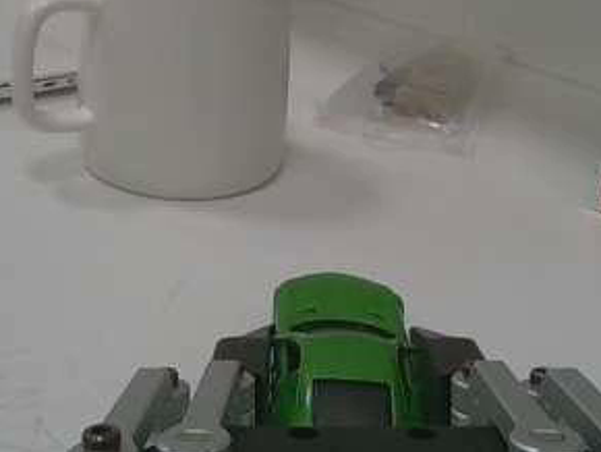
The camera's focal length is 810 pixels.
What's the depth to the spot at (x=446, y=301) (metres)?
About 0.29 metres.
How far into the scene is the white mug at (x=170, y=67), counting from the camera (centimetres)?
About 31 centimetres.
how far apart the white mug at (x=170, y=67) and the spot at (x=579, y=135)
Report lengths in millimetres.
About 259 millimetres.
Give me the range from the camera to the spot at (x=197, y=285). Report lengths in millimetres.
About 281 millimetres.
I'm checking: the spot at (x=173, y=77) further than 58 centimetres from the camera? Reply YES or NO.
NO.
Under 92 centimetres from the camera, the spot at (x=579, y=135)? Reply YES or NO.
YES.
